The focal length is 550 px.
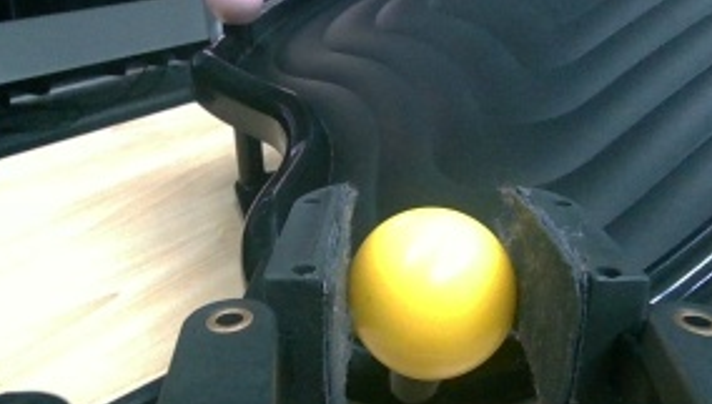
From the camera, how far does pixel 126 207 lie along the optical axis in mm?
360

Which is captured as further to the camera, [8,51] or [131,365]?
[8,51]

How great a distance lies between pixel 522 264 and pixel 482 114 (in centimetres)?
9.6

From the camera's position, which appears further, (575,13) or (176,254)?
(176,254)

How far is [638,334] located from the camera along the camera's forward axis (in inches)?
2.69

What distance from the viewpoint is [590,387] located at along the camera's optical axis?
2.80 inches

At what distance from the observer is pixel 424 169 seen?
16.9 cm

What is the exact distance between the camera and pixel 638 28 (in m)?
0.175

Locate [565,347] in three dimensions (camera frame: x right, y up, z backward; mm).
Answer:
(29, -20, -72)

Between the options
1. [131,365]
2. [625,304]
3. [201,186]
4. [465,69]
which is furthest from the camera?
[201,186]

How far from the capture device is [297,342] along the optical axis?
73mm

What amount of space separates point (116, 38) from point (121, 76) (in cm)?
53.0

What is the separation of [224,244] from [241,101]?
134 mm

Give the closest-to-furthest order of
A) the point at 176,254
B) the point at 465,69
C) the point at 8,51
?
1. the point at 465,69
2. the point at 176,254
3. the point at 8,51

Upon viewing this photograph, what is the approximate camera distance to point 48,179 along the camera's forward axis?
0.387 m

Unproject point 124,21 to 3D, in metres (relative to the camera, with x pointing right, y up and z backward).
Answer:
(-0.682, 0.533, -1.648)

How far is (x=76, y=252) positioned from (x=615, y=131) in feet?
0.960

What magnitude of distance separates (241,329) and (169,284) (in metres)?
0.245

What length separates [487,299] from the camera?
0.284 feet

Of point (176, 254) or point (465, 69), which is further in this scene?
point (176, 254)

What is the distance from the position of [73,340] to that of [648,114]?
0.854 feet

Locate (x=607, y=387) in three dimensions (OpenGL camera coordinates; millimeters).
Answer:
(34, -25, -72)

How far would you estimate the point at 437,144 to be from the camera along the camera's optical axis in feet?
0.575
